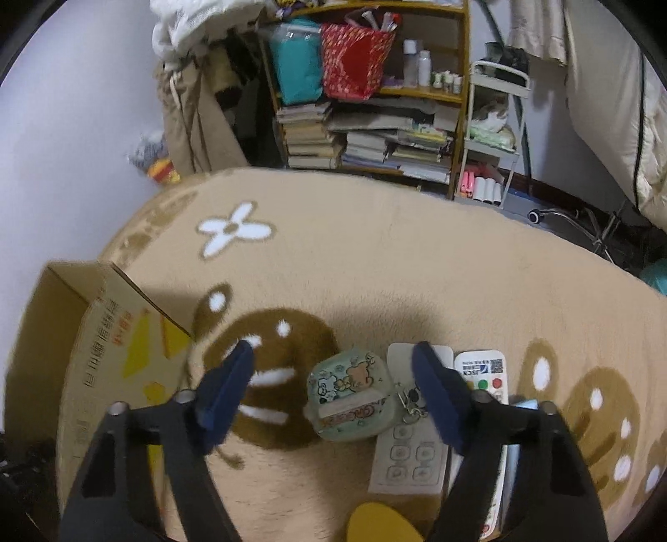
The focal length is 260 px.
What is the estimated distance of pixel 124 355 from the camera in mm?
119

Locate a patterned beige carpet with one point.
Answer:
(396,271)

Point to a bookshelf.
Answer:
(367, 104)

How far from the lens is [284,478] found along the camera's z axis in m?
0.134

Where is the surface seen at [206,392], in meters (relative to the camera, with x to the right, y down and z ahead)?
(-0.041, 0.038, 0.071)

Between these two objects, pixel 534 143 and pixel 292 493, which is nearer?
pixel 292 493

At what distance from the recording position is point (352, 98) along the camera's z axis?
2.153 ft

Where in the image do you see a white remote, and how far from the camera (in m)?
(410,442), 0.134 m

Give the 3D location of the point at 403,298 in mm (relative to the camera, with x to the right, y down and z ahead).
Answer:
(59, 17, 209)

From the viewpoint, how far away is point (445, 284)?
0.213 metres

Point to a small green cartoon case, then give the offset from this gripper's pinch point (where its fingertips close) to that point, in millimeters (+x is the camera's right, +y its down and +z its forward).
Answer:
(350, 400), offset (10, 35, 8)

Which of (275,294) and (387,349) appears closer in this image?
(387,349)

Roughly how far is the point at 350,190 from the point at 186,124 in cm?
87.8

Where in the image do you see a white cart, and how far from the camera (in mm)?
(492,133), 622 mm

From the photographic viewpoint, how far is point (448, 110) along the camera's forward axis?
0.681 metres

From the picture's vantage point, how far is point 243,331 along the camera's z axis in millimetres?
202

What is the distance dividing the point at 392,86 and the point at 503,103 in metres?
0.421

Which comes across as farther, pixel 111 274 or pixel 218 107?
pixel 218 107

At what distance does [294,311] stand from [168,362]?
4.53 inches

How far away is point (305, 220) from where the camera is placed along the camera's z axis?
0.278 metres

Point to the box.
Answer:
(96, 354)

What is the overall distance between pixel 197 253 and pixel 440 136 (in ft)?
2.846

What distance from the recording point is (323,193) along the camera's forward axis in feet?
1.017
